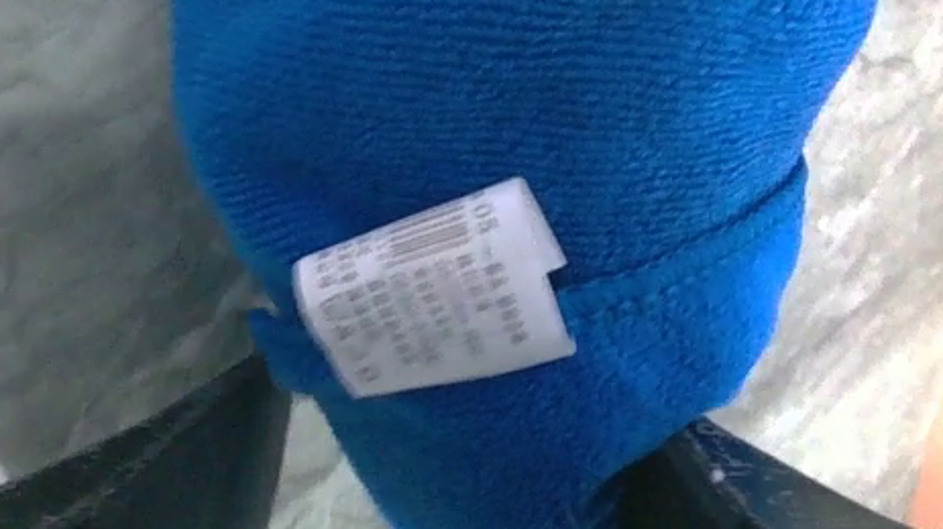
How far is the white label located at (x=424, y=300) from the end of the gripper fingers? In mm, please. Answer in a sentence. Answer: The gap between the jaw tips and the white label located at (x=424, y=300) is about 55 millimetres.
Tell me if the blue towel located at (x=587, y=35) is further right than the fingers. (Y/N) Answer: Y.
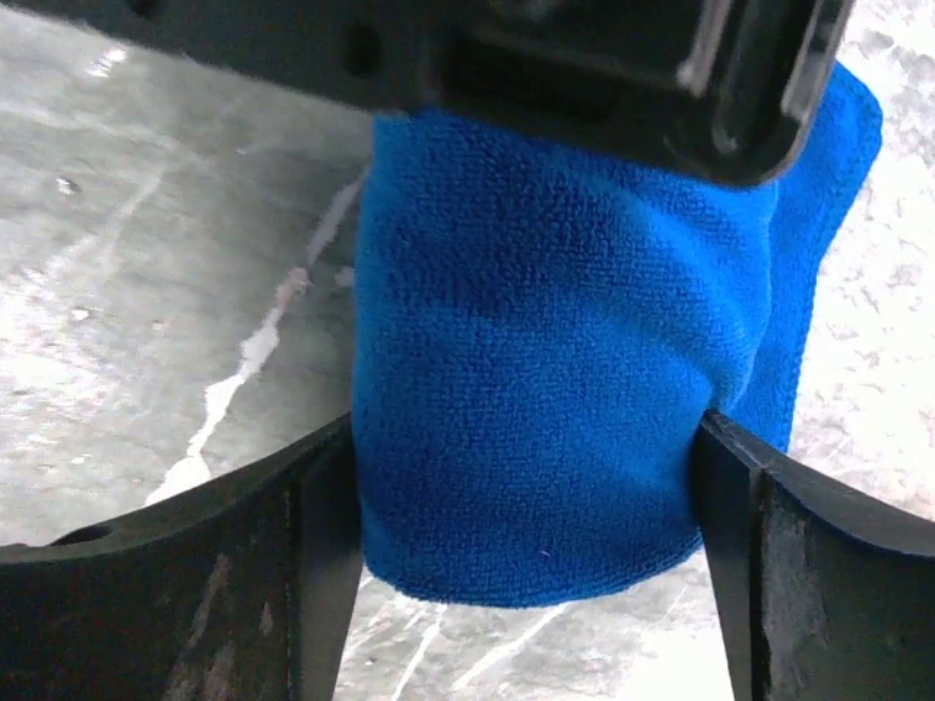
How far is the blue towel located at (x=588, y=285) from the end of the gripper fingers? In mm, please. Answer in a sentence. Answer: The gap between the jaw tips and the blue towel located at (x=588, y=285) is about 54 millimetres.
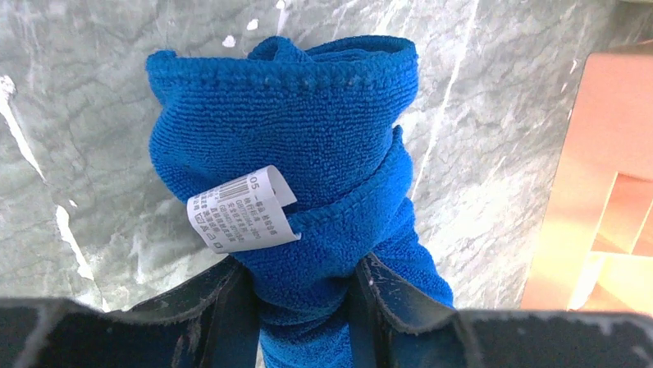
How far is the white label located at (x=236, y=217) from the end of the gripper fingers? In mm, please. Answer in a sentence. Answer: The gap between the jaw tips and the white label located at (x=236, y=217) is about 57 millimetres.
